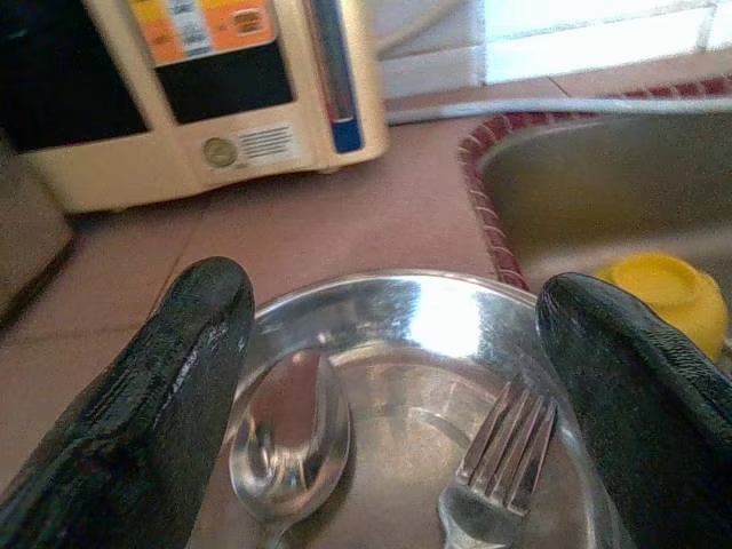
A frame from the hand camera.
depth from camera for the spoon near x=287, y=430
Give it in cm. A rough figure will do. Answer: 16
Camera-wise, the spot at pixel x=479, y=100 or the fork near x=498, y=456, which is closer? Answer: fork near x=498, y=456
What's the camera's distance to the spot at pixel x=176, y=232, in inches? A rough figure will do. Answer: 12
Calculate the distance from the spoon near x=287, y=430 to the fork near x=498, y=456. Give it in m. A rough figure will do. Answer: 0.07
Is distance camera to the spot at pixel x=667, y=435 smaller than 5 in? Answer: yep
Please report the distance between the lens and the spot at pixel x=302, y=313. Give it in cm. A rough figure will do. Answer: 19
